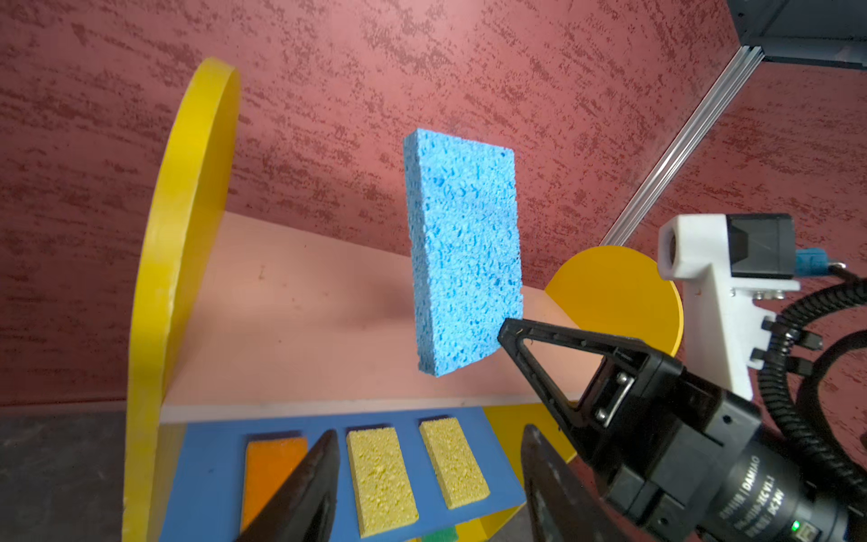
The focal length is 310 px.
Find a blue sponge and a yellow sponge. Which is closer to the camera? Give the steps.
Blue sponge: pixel (462, 204), depth ≈ 17.1 cm
Yellow sponge: pixel (380, 480), depth ≈ 41.1 cm
Comparison: 17.1 < 41.1
Closer to the camera: blue sponge
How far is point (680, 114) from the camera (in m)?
0.647
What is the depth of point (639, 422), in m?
0.150
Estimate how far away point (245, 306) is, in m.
0.214
